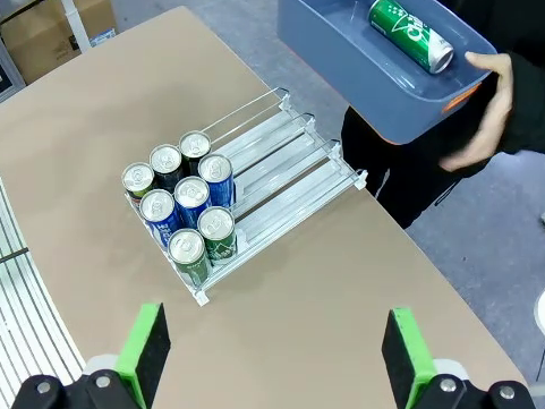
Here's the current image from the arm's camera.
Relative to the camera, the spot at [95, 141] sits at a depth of 31 inches.
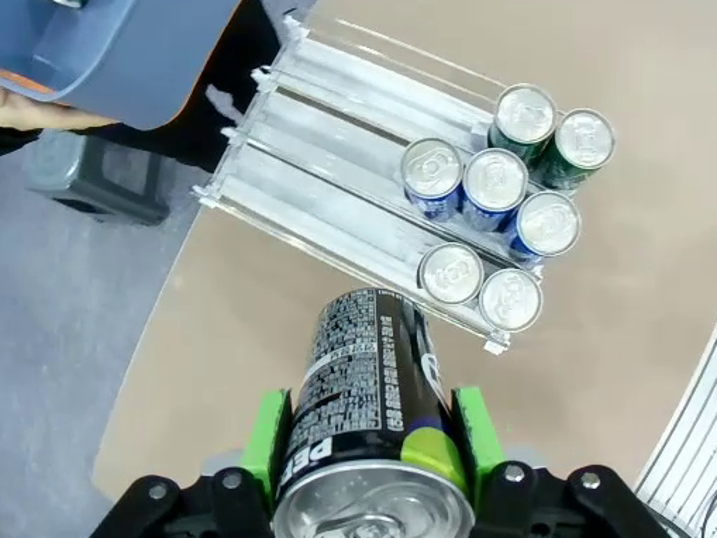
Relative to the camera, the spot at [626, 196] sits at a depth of 20 inches.
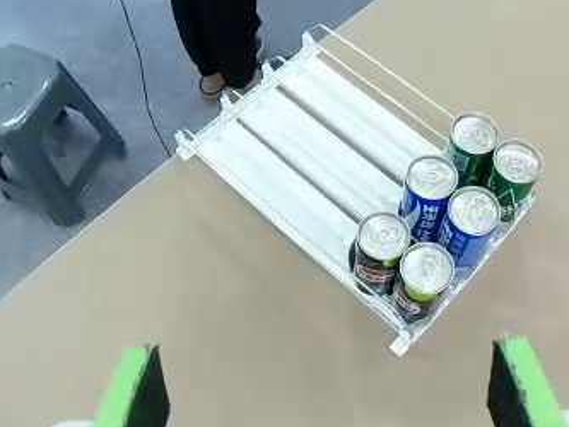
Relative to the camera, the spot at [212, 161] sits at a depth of 30 inches.
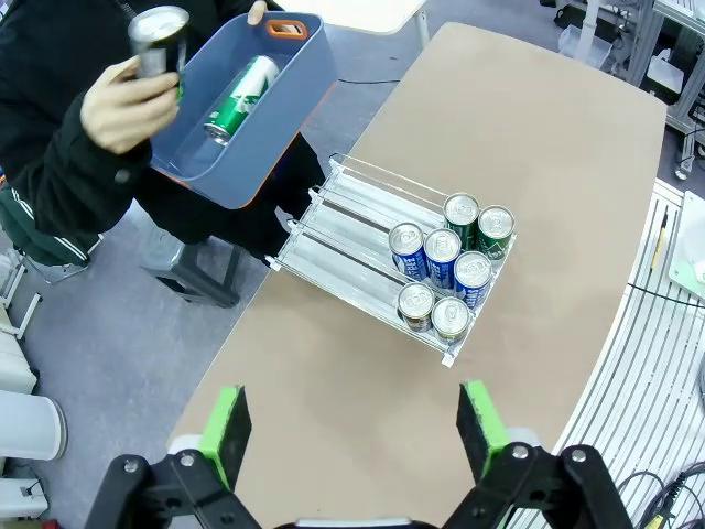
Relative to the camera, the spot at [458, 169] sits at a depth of 28 inches.
